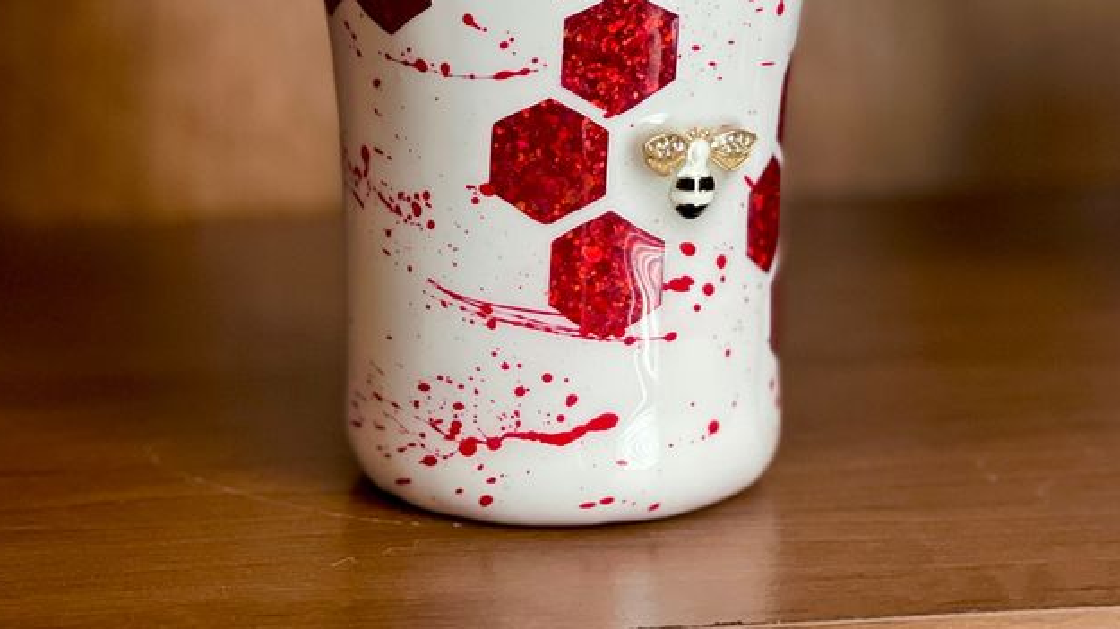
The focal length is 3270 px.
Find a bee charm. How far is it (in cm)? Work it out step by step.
Pixel: (696, 163)
Edge pixels: (656, 174), (755, 137)
Size in the image = sqrt((755 - 656)^2 + (174 - 137)^2) = 106 px
Actual size ≈ 1.6 cm
Distance from the camera = focal length * actual size / size in the image = 3270 * 1.6 / 106 = 49.4 cm
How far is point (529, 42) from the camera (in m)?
0.491
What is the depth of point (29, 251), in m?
0.652
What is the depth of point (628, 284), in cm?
50.2
